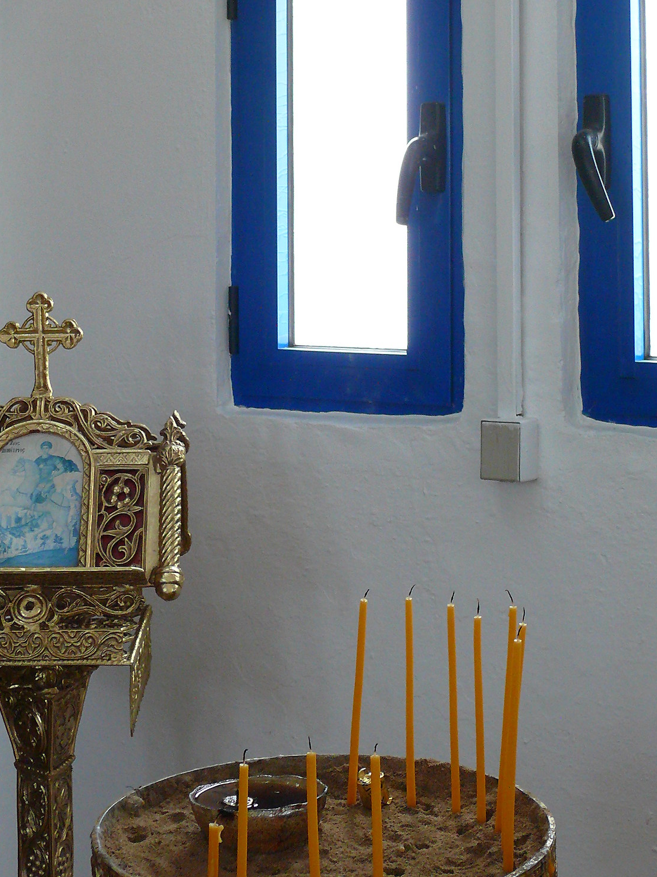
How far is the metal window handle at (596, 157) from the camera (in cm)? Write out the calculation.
Endpoints: (596, 94), (603, 221)
True size ~ 16.3 cm
Apparent size = sqrt((603 - 596)**2 + (221 - 94)**2) = 127 px
Focal length ~ 1850 px
Distance = focal length * true size / apparent size = 1850 * 16.3 / 127 = 237.4 cm
